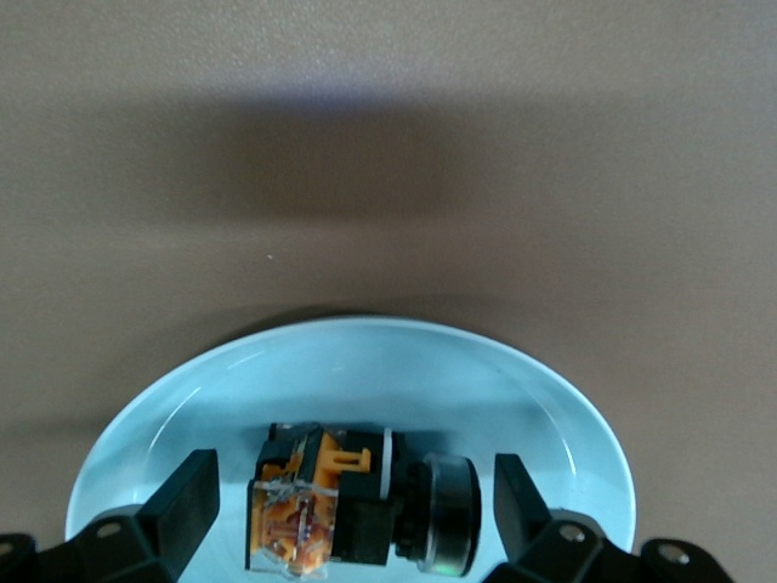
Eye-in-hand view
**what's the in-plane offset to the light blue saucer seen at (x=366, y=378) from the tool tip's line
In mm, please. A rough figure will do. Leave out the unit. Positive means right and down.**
[3, -34]

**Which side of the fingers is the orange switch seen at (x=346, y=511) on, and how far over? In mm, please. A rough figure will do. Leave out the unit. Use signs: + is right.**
-2

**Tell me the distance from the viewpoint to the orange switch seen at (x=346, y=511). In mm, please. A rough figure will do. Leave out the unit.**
130

